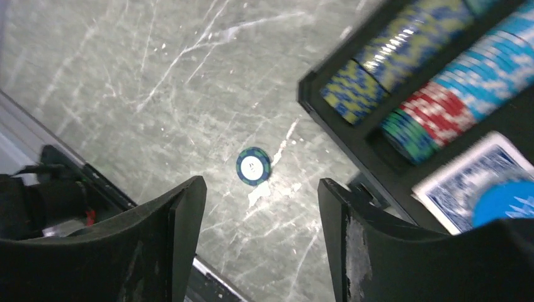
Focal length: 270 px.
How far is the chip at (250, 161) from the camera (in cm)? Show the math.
Real size ~ 4.1 cm
Edge pixels: (243, 150), (263, 182)
Apparent size = sqrt((263 - 243)**2 + (182 - 150)**2) = 38 px
Depth = focal length * real size / apparent size = 270 * 4.1 / 38 = 29.1 cm
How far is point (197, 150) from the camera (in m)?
0.333
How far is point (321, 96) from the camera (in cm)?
22.1
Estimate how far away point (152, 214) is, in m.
0.090
